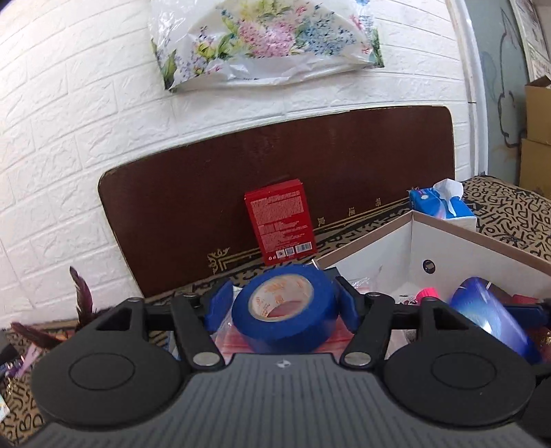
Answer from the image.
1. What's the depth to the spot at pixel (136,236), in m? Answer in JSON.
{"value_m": 0.370}
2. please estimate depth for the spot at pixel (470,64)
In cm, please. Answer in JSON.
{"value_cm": 49.1}
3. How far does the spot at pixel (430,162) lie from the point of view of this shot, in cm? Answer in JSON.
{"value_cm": 52.7}
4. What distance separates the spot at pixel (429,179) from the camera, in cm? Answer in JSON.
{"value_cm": 54.3}
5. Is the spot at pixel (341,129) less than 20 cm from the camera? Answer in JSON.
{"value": false}
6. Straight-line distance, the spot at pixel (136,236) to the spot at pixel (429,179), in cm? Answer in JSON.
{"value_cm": 62.9}
